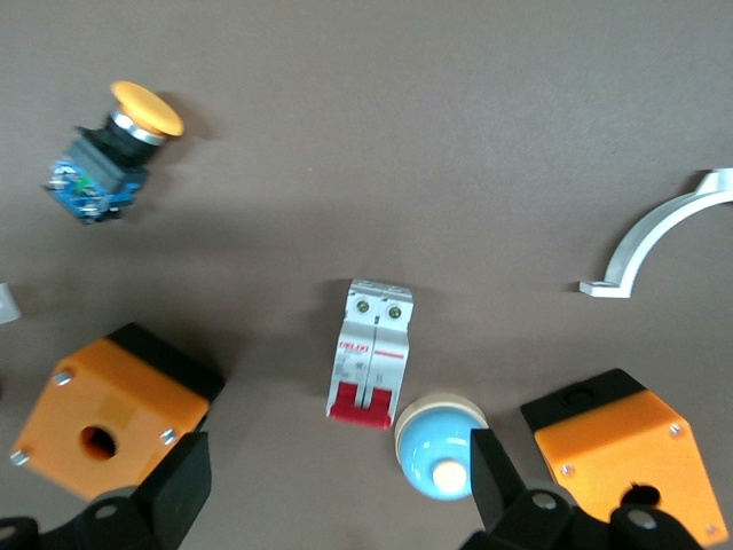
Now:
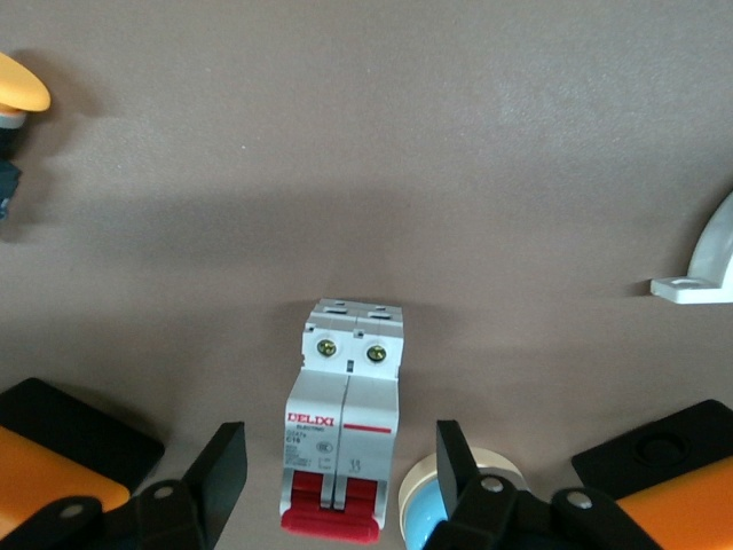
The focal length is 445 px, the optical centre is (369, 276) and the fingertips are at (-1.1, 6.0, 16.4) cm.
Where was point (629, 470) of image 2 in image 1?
[558, 410]
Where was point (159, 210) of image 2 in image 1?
[244, 207]
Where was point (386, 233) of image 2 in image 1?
[402, 237]
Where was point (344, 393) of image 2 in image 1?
[374, 334]
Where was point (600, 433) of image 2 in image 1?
[541, 388]
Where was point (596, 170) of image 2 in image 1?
[546, 204]
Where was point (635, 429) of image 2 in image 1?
[565, 386]
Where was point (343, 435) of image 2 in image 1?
[373, 359]
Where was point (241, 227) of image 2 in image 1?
[301, 225]
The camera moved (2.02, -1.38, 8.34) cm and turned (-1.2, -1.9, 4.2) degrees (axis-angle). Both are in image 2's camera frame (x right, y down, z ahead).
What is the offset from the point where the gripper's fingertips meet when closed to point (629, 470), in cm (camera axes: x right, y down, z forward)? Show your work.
Match in image 1: (558, 410)
Lens distortion: small
Corrected for the turn = (558, 410) rotated by (1.2, 1.9, -4.2) degrees = (584, 387)
Shift in y = 387 − 470 = -83 px
Pixels from centre = 387 − 276 = 111 px
Depth = (focal length × move down − pixels from centre × move ahead) ÷ shift = (445 × (-1.38) − 111 × 8.34) ÷ (-83) = (-614.1 − 925.74) ÷ (-83) = -1539.84 ÷ (-83) = 18.6 cm
Right of the camera ≈ 11.0 cm
Down from the camera ≈ 8.2 cm
Offset = (right, down, depth) − fingertips = (11.0, 8.2, 18.6) − (-1.1, 6.0, 16.4) = (12.1, 2.2, 2.2) cm
Would closing now pinch that exact spot? no
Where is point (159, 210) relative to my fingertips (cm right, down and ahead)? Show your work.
Match in image 1: (244, 207)
Lens distortion: small
Corrected for the turn = (244, 207) rotated by (1.2, 1.9, -4.2) degrees = (254, 207)
Shift in x = 254 − 159 = 95 px
Pixels from centre = 254 − 369 = -115 px
Depth = (focal length × move right − pixels from centre × move ahead) ÷ shift = (445 × 2.02 − (-115) × 8.34) ÷ 95 = (898.9 − (-959.1)) ÷ 95 = 1858 ÷ 95 = 19.6 cm
Right of the camera = (x − centre x) × depth ÷ focal length = (159 − 369) × 19.6 ÷ 445 = -9.2 cm
Down from the camera = (y − centre y) × depth ÷ focal length = (210 − 276) × 19.6 ÷ 445 = -2.9 cm
Offset = (right, down, depth) − fingertips = (-9.2, -2.9, 19.6) − (-1.1, 6.0, 16.4) = (-8.1, -8.9, 3.2) cm
Would closing now pinch that exact spot? no
